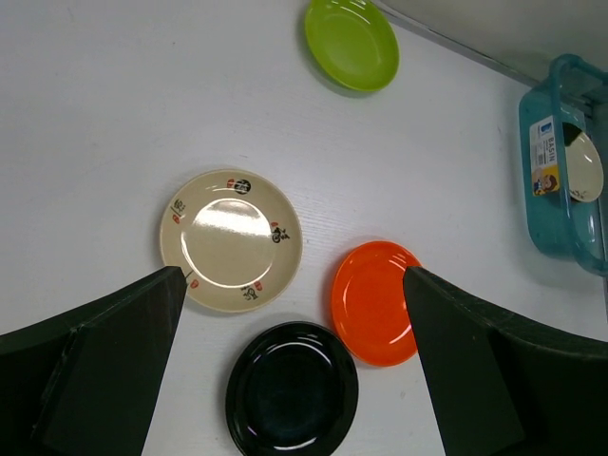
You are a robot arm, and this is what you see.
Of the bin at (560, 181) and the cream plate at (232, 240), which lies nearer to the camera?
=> The cream plate.
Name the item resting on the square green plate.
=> The green plate is round, and it's empty.
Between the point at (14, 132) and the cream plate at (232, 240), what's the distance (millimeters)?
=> 220 mm.
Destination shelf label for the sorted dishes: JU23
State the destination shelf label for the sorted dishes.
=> The destination shelf label for the sorted dishes is JU23.
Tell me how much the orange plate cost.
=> Can't tell from the photo.
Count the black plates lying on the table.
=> One black plate.
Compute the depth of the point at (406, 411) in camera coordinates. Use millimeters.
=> 454 mm.
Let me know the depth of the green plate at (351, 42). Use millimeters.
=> 515 mm.
